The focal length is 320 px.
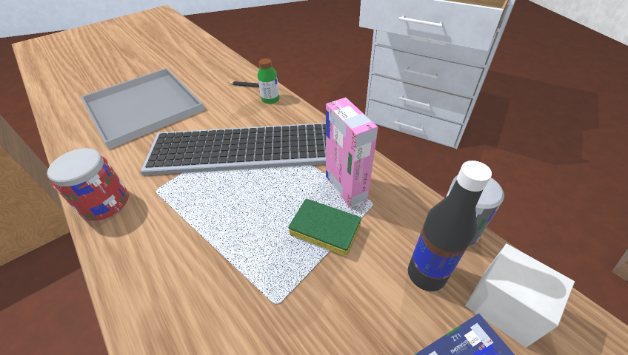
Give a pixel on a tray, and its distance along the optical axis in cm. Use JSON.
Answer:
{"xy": [140, 106], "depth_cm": 85.1}

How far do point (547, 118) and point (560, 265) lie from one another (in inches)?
42.21

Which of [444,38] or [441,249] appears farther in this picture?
[444,38]

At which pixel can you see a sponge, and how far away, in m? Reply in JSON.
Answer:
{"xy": [325, 226], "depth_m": 0.543}

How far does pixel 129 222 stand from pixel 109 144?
0.247 m

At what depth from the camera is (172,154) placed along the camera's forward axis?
694 mm

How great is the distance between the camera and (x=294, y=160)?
0.675m

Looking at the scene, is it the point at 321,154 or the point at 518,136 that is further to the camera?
the point at 518,136

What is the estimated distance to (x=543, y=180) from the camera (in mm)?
1621

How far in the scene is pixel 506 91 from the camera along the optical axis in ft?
7.181

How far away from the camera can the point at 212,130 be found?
0.749 m

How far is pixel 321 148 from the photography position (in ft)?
2.281

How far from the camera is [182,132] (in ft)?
2.473

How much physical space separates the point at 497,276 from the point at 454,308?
0.091 meters

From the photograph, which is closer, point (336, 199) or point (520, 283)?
point (520, 283)

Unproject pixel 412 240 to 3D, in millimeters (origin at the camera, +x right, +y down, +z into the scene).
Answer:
(169, 108, 550)

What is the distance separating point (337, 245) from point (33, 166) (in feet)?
4.890

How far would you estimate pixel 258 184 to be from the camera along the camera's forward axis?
0.647 metres

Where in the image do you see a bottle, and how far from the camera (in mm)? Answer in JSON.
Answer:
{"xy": [268, 82], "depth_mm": 804}

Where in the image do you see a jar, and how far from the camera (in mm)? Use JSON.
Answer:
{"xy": [88, 184], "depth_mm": 538}

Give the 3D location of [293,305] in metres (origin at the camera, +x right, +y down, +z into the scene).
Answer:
(-0.030, 0.191, 0.479)
